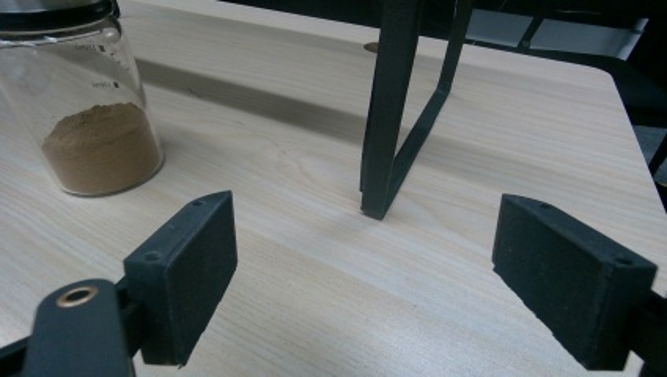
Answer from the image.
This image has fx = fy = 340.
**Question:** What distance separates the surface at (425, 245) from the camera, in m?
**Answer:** approximately 0.105 meters

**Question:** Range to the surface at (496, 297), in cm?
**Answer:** approximately 9.1 centimeters

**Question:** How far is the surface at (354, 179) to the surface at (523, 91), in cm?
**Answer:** approximately 14.4 centimeters

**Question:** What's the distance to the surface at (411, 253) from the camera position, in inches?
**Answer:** approximately 4.0 inches

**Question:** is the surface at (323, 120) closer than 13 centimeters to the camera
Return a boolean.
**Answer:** false

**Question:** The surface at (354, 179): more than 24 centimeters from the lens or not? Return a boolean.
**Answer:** false

